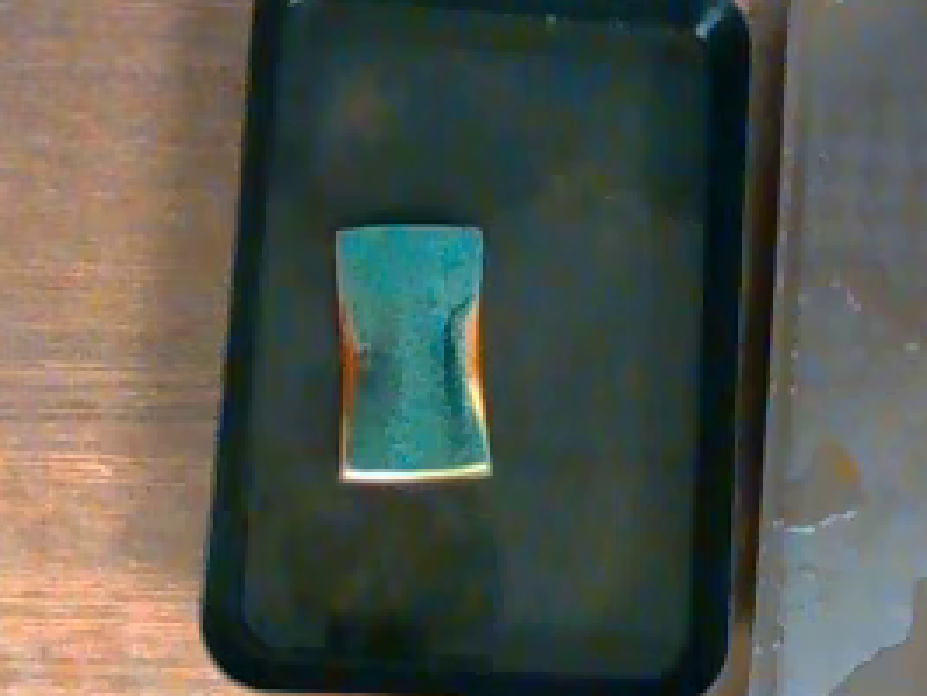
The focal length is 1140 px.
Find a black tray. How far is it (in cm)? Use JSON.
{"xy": [505, 99], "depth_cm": 46.2}
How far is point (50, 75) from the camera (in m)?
0.449
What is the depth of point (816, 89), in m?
0.476
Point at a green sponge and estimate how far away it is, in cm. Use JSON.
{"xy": [411, 267], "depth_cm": 42.4}
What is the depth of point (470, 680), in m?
0.436
